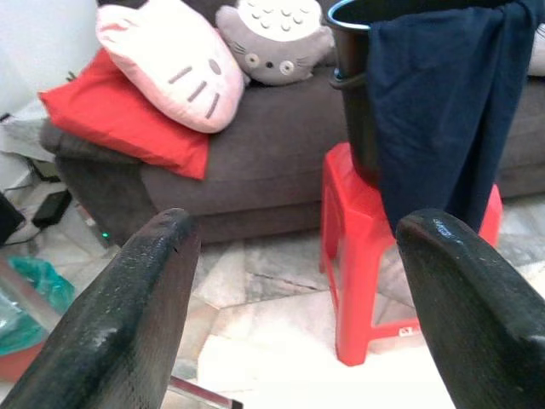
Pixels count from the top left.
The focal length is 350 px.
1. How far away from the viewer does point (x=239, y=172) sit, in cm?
Roughly 88.2 cm.
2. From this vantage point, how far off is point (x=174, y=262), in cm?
Roughly 7.5 cm.
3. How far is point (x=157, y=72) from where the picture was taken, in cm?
Roughly 71.5 cm.
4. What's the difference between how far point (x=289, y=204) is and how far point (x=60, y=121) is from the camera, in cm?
Roughly 26.2 cm.
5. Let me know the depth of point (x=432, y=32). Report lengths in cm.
Roughly 39.0 cm.
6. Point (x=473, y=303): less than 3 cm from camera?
Nope.
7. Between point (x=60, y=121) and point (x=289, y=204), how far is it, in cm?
Roughly 57.3 cm.
